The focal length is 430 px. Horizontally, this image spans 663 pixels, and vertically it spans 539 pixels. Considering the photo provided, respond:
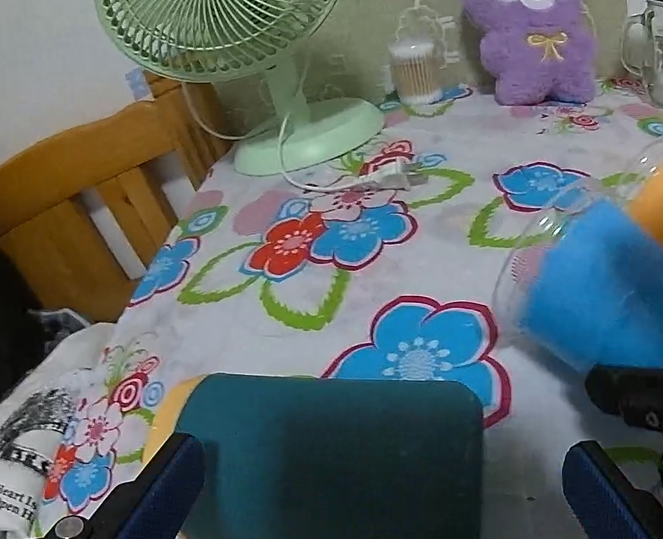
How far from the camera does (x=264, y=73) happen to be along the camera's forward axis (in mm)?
427

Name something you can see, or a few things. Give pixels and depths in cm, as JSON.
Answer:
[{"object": "blue cup", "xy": [616, 301], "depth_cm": 12.4}, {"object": "cotton swab jar", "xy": [413, 66], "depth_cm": 46.4}, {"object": "purple plush toy", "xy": [532, 21], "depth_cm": 36.2}, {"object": "dark teal cup", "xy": [336, 466], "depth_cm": 10.9}, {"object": "flowered tablecloth", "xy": [308, 273], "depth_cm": 27.4}, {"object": "wooden chair", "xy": [83, 217], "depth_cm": 64.8}]

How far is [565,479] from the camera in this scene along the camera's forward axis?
0.312 ft

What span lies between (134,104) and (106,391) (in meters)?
0.432

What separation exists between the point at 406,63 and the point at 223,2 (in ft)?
0.806

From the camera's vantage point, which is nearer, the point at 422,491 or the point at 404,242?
the point at 422,491

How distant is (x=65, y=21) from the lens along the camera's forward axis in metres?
0.464

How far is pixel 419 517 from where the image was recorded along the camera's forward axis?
0.096 m

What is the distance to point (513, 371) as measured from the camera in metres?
0.174

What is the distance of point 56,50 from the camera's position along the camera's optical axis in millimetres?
490

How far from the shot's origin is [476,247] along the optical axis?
24.6 centimetres

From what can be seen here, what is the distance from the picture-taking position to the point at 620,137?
0.316 meters

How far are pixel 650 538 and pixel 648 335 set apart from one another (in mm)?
84

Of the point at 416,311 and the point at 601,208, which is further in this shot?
the point at 416,311

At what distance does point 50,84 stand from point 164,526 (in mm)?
695

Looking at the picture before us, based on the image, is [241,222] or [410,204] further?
[241,222]

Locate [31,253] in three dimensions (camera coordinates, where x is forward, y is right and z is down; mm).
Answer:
(684, -580, -47)

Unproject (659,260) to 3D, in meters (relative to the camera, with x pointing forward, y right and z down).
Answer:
(0.122, 0.116, -0.006)
